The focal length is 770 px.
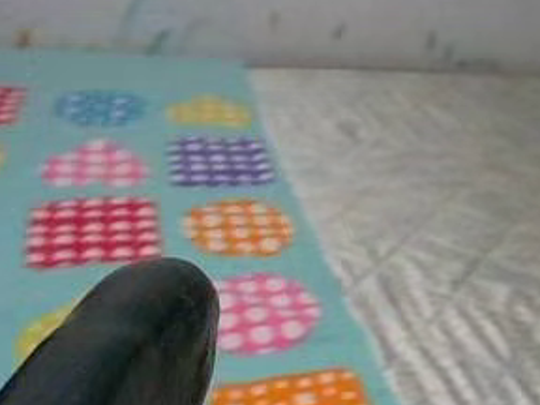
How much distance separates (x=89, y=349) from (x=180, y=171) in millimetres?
930

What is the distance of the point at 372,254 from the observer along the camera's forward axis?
86.2 centimetres

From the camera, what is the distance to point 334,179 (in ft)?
3.348

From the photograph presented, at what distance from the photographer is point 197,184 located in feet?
3.205

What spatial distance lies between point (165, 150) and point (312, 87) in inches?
14.59

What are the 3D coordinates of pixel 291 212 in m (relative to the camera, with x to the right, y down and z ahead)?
(0.029, 0.013, 0.934)

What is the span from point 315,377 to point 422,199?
385mm

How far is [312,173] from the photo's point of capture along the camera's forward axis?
40.64 inches

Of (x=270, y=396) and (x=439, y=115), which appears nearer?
(x=270, y=396)

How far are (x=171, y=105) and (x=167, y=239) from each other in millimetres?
363

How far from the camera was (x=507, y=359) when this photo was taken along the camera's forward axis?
0.701m

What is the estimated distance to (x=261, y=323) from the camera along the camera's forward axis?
2.432 feet

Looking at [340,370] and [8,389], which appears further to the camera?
[340,370]

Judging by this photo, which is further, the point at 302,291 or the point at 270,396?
the point at 302,291

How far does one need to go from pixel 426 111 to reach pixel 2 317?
0.772m

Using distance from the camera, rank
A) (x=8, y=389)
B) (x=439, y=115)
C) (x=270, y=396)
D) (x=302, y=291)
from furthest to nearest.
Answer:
(x=439, y=115) → (x=302, y=291) → (x=270, y=396) → (x=8, y=389)

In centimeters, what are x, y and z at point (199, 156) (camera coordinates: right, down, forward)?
(-8.7, -5.9, 104.4)

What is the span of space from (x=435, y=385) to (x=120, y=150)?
0.547 m

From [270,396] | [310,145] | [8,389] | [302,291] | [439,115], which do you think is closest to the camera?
[8,389]

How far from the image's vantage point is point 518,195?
100.9 cm

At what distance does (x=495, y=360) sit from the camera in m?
0.700

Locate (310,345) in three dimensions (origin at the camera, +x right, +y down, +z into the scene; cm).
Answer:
(3.9, 13.4, 71.2)

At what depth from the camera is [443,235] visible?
0.904 m
